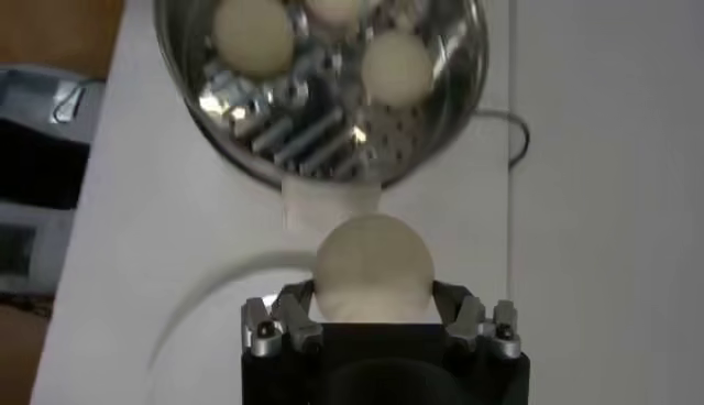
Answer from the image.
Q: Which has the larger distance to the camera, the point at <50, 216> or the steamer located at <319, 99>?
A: point at <50, 216>
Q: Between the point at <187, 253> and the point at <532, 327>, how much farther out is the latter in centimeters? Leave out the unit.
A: 7.5
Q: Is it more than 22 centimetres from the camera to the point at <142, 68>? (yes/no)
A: Yes
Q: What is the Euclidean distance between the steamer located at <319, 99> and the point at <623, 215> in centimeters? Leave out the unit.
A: 57.1
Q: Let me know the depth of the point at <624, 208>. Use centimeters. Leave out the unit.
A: 62.0
